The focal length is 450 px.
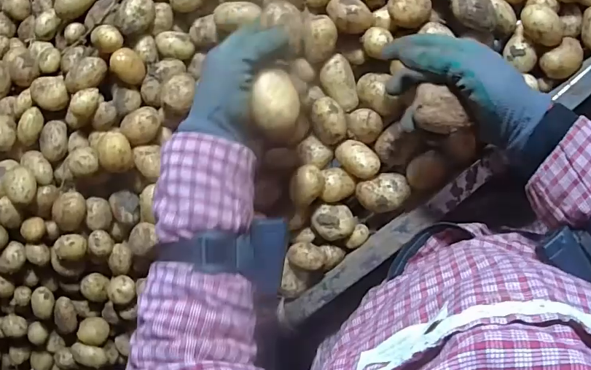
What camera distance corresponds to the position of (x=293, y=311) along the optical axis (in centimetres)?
58.0

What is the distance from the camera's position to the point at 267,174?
555mm

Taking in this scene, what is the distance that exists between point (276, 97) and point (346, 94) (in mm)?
152

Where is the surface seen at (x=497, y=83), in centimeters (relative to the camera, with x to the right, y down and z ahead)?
(17.0, -9.1, 34.6)

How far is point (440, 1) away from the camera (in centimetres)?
47.1

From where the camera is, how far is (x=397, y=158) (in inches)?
20.93

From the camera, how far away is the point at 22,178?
0.506 meters

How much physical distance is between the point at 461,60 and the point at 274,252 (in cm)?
23.8

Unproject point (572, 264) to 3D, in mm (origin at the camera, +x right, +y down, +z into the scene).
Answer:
(232, 55, 317)

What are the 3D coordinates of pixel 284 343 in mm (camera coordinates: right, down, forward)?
(-14, 215, 583)

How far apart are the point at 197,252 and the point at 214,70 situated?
0.551 feet

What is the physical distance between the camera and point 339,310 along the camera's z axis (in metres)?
0.555

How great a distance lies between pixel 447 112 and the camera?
379mm

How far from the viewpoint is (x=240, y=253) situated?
405mm

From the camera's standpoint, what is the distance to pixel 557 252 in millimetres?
319

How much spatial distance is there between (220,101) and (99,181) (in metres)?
0.277
